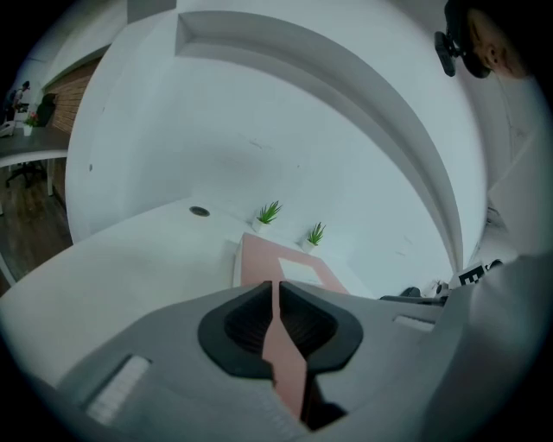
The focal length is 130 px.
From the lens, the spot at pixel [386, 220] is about 58.4 cm away.
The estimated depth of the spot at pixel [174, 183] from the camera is 43.4 cm.
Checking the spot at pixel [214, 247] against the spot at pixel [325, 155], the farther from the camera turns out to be the spot at pixel [325, 155].
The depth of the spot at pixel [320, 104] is 40.6 cm.
